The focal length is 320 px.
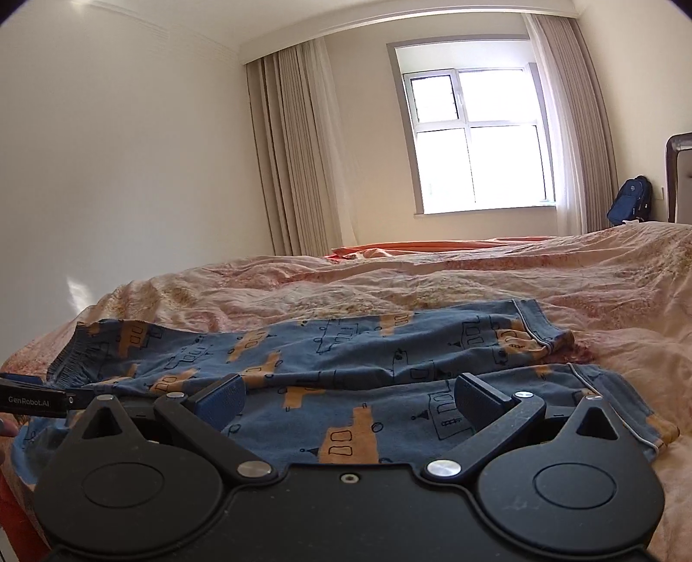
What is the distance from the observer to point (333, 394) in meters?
0.275

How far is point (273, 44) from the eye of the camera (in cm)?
227.6

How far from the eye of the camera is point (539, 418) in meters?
0.075

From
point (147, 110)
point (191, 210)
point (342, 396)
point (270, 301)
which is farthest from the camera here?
point (191, 210)

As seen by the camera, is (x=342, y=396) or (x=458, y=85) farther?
(x=458, y=85)

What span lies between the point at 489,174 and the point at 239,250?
8.517 feet

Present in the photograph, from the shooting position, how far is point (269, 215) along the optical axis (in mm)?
2947

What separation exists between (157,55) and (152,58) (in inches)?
2.18

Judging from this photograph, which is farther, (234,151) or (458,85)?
(458,85)

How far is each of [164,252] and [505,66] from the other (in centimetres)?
370.3

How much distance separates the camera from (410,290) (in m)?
0.508

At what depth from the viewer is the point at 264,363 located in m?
0.343

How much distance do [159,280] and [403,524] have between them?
836mm

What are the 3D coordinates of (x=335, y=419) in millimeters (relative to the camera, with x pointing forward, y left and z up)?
(242, 11, -96)

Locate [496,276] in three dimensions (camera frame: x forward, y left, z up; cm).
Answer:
(50.1, -24.3, 3.7)

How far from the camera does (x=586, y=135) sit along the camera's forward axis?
1911 mm

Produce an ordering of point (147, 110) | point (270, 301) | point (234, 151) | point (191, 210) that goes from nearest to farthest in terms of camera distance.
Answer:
point (270, 301) < point (147, 110) < point (191, 210) < point (234, 151)

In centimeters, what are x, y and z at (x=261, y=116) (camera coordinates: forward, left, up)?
(265.1, 84.4, 172.6)

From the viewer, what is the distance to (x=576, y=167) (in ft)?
6.652

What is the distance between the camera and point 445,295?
0.449 m

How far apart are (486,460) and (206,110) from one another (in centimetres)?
276.5

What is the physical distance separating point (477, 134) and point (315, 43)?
1.905 m

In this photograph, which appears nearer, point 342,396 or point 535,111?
point 342,396
